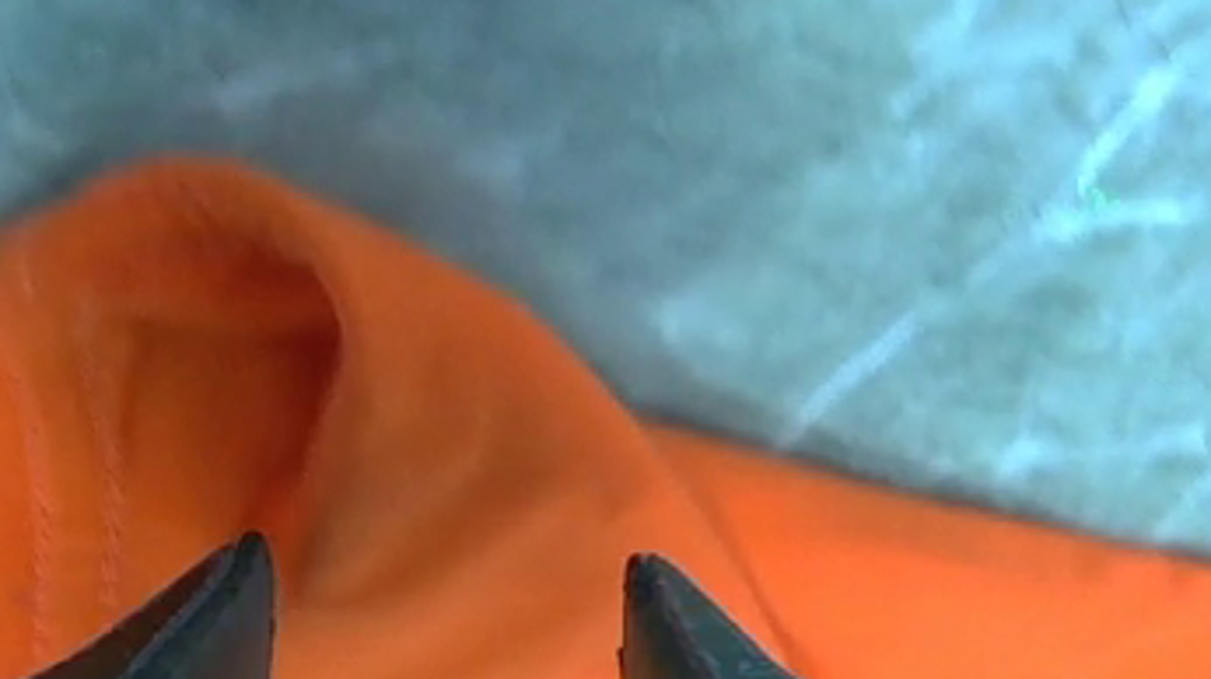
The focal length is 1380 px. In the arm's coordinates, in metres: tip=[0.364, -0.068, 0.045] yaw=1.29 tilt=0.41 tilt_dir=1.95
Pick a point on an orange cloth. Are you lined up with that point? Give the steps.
Orange cloth: at (180, 358)
Going straight down, the gripper lands at: (366, 402)
Offset right in the image ≈ -0.022 m
Offset up in the image ≈ 0.016 m
Image right, in the arm's axes = (cos(yaw), sin(yaw)) = (cos(1.29), sin(1.29)) = (0.277, 0.961)
Image up, in the arm's axes = (-sin(yaw), cos(yaw)) = (-0.961, 0.277)
Move = offset right · image right + offset up · image up = -0.022 · (0.277, 0.961) + 0.016 · (-0.961, 0.277) = (-0.021, -0.017) m
Goal = tip + move = (0.364, -0.068) + (-0.021, -0.017) = (0.343, -0.085) m
Distance to move = √((-0.021)² + (-0.017)²) = 0.027 m
Lined up (within 0.02 m)? 0.027 ≥ 0.02, so no
